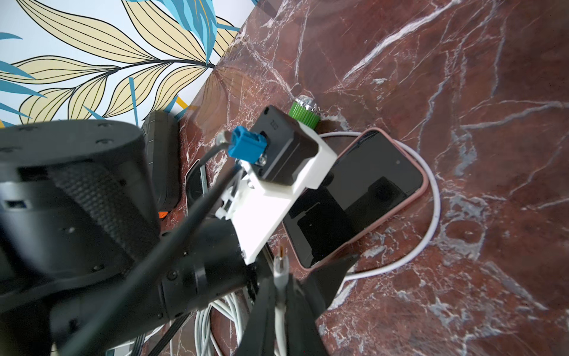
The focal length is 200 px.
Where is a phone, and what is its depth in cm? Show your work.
Location: (376, 179)
Edge pixels: (288, 239), (406, 153)
Size in the image = sqrt((406 - 288)^2 + (239 - 153)^2) = 146 px
True size ≈ 15.0 cm
Distance from the camera = focal length * true size / size in the image = 200 * 15.0 / 146 = 20.5 cm
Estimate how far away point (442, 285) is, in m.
0.151
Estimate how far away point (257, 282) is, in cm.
14.7
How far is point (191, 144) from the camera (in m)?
0.520
